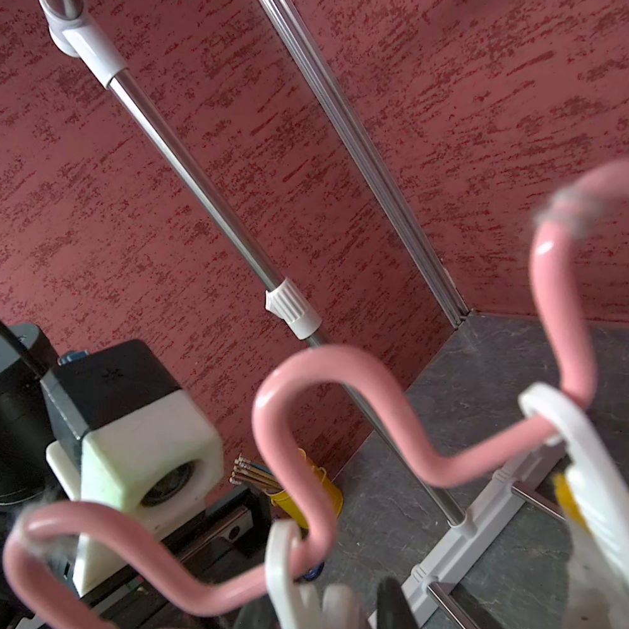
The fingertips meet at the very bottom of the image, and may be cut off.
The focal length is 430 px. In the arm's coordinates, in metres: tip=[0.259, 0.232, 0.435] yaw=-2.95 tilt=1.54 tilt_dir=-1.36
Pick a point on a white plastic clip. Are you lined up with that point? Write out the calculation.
White plastic clip: at (287, 304)
Spot straight below the gripper: (331, 608)
Offset right in the picture ≈ -0.060 m
Offset up in the picture ≈ 0.299 m
Picture right, in the arm's axes = (cos(yaw), sin(yaw)) = (cos(-2.95), sin(-2.95)) = (-0.982, -0.190)
Picture up, in the arm's axes = (-sin(yaw), cos(yaw)) = (0.190, -0.982)
Move = offset right · picture right + offset up · picture up = -0.060 · (-0.982, -0.190) + 0.299 · (0.190, -0.982) = (0.116, -0.282) m
Target = tip + move = (0.259, 0.232) + (0.116, -0.282) = (0.375, -0.050) m
Length of the move = √(0.116² + (-0.282)²) = 0.305 m
Lined up (within 0.02 m)? 0.305 ≥ 0.02, so no
